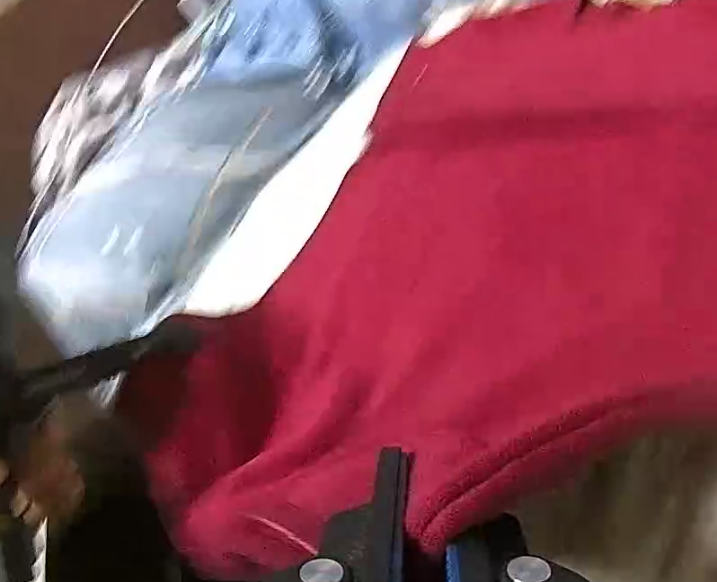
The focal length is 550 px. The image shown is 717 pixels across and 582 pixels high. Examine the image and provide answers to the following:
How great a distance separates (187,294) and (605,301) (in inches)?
16.67

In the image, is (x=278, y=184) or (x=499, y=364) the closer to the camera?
(x=499, y=364)

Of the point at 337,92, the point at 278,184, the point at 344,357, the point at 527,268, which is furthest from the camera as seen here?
the point at 337,92

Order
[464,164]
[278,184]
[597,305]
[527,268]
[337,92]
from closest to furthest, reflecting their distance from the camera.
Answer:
[597,305] < [527,268] < [464,164] < [278,184] < [337,92]

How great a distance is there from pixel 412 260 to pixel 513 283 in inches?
2.87

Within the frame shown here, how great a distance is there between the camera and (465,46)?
43.5cm

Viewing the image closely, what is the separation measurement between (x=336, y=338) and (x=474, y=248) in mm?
91

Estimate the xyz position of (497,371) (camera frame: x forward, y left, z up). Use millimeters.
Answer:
(225, -58, -34)

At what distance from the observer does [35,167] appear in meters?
0.734

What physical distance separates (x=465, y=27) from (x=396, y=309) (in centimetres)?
31.4

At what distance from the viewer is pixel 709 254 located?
0.633 ft

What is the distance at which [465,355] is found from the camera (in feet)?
0.797

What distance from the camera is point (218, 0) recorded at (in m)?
0.706

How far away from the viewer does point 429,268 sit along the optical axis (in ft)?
0.975

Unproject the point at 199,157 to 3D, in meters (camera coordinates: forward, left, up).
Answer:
(0.620, 0.188, 0.157)

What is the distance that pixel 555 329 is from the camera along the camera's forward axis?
0.222 metres

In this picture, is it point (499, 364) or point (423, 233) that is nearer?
point (499, 364)

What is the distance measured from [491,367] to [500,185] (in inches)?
4.87

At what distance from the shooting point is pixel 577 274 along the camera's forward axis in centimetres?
23.3

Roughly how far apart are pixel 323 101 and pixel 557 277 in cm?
50.4

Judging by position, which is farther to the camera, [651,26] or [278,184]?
[278,184]

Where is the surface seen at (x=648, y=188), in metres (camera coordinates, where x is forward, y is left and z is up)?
(0.233, -0.136, 0.051)

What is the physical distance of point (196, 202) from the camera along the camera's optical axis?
0.592 meters
